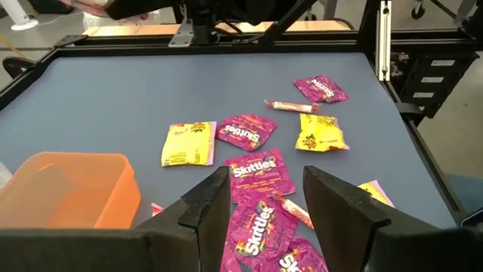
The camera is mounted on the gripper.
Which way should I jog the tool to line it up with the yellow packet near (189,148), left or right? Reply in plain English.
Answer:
Compared with the jaws, the yellow packet near (189,148) is off to the left.
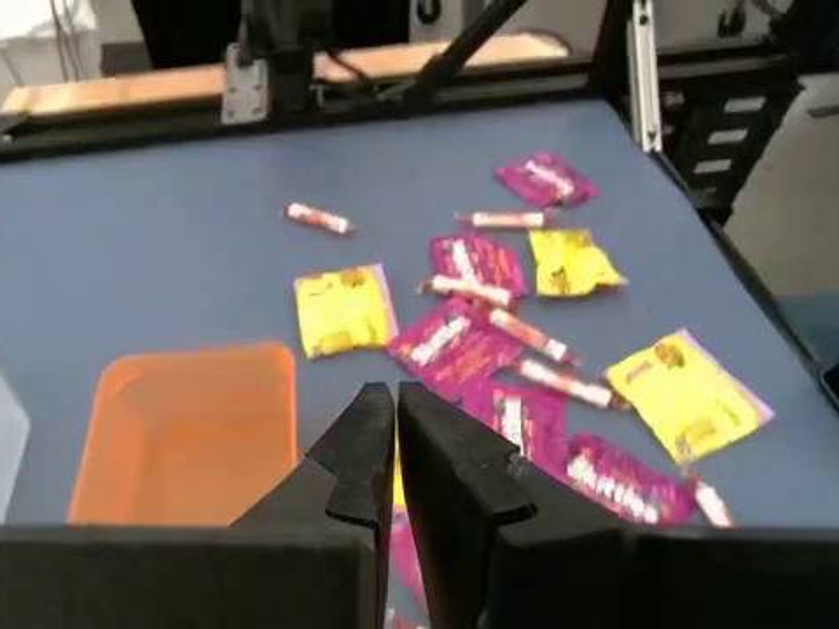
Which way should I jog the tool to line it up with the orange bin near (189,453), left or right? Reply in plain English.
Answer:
Compared with the jaws, the orange bin near (189,453) is off to the left.
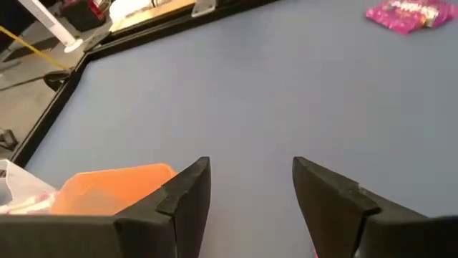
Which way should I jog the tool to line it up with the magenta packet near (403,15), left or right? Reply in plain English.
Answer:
Compared with the jaws, the magenta packet near (403,15) is off to the right.
